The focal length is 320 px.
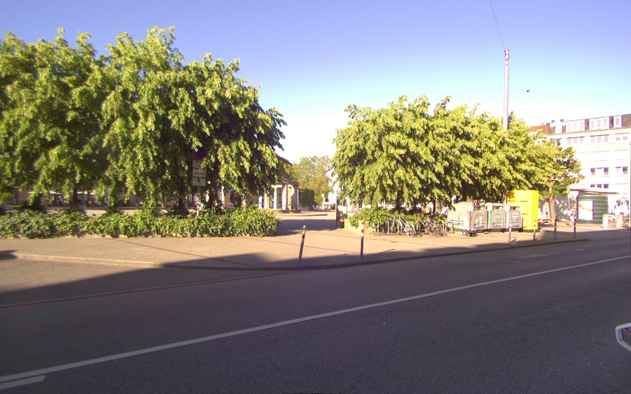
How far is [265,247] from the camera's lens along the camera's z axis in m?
10.8

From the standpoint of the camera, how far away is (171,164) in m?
12.6

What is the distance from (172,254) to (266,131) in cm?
739

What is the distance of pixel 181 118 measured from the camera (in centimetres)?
1230

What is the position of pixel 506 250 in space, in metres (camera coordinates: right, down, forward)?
(6.72, 1.75, 11.50)

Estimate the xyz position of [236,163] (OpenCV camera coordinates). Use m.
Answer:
(-3.33, -1.40, 13.25)

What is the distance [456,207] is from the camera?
57.2 feet

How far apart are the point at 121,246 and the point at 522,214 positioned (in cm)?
2095

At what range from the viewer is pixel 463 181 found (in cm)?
2016

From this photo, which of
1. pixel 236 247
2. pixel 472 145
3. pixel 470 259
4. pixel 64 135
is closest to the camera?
pixel 470 259

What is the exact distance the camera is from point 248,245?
36.0 feet

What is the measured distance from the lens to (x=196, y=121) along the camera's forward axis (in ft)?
41.5

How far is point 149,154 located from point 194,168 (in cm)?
193

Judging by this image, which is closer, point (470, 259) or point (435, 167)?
point (470, 259)

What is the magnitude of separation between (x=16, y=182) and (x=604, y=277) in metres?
18.0

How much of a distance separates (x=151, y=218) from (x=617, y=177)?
82.2 m

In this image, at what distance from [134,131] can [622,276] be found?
14059 millimetres

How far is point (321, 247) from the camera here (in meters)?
11.1

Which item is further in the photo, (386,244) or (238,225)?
(238,225)

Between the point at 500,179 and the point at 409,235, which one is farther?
the point at 500,179

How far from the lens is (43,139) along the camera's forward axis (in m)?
11.9

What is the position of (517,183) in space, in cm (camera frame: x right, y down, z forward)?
(1295, -98, 2097)

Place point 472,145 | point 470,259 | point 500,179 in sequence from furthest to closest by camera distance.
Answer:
point 500,179 > point 472,145 > point 470,259
